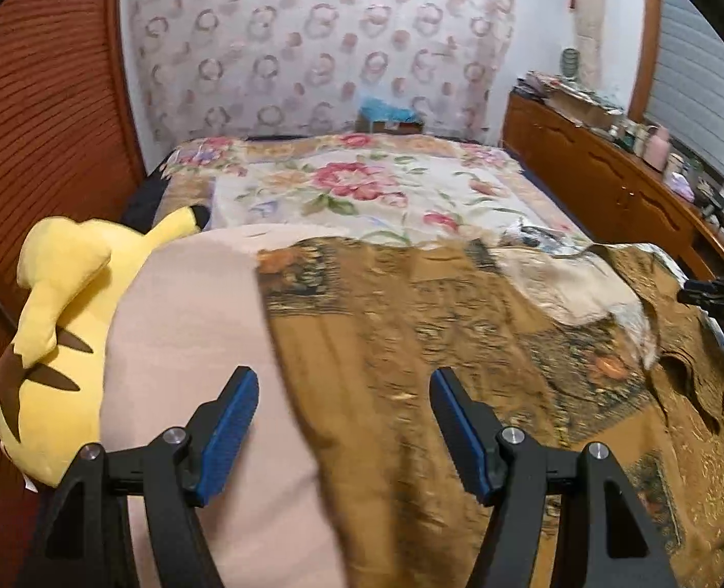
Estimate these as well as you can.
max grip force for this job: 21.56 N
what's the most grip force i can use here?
you can use up to 21.56 N.
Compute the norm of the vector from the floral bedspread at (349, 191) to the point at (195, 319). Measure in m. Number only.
0.778
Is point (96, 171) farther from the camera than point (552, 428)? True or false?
True
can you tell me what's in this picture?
it's a bedroom with a flowery bedspread, a brown patterned cloth, a yellow plush toy and a long wooden cabinet, with black and blue gripper fingers in front.
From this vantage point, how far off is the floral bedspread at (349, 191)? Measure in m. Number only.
0.870
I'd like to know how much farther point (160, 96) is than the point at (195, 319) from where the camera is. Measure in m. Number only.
1.144
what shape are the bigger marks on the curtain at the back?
they're mostly round, like rings.
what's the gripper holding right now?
nothing that i can see
